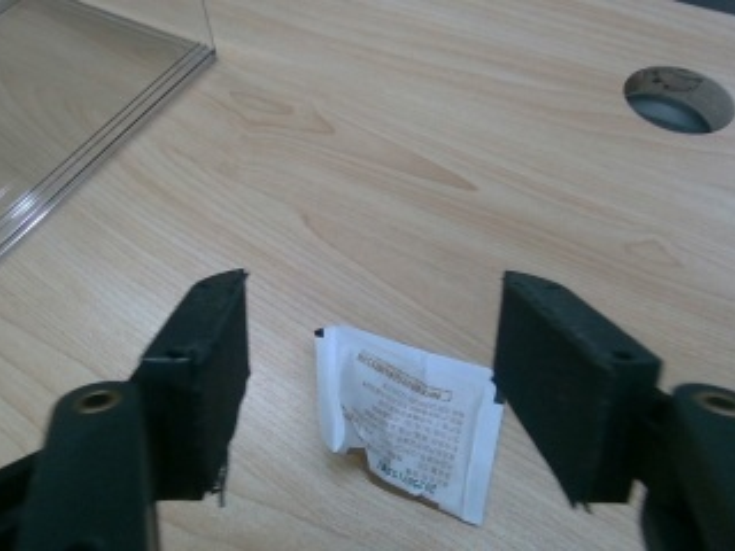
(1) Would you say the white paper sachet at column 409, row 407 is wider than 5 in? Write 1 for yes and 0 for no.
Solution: 0
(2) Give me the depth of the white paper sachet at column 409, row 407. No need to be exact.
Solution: Approximately 16 cm.
